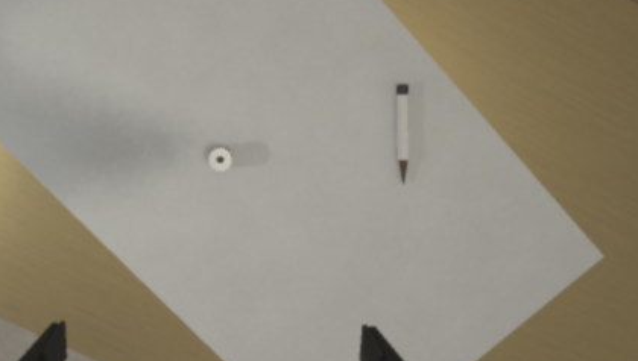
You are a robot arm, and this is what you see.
I need the actual distance from point column 495, row 111 to the gear seen at column 221, row 161, not the on-screen one. Give it in inches.

10.0 inches

How distant is the pencil seen at column 403, row 128 from point column 93, row 219 in inches?

11.7 inches

What distance is there between point column 290, row 244 and point column 293, row 152 in inches?

3.5 inches

I need to know if the pencil seen at column 403, row 128 is closer than 30 inches to the camera. (yes/no)

yes

distance from camera to the gear seen at column 221, row 161 in inches?

16.9 inches

Along the viewing direction, how far away is point column 76, row 12 in inches?

15.4 inches

please estimate depth for point column 293, row 152
Give it in inches.

17.8 inches

Estimate how far point column 76, row 12 lies from point column 236, row 281 in the physical scene. Give it in inches.

11.3 inches

